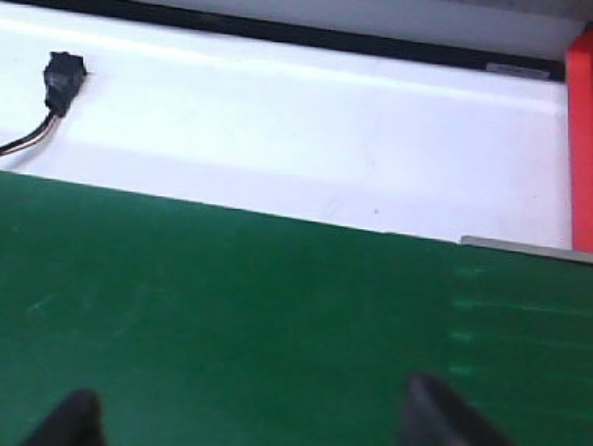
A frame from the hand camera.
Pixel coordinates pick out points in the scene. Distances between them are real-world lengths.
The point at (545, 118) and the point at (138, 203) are 0.26 m apart.
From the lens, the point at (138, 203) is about 0.34 m away.
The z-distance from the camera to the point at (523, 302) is 0.33 m.
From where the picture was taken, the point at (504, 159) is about 0.46 m away.
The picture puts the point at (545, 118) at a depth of 0.48 m.
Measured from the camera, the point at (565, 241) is 0.43 m away.
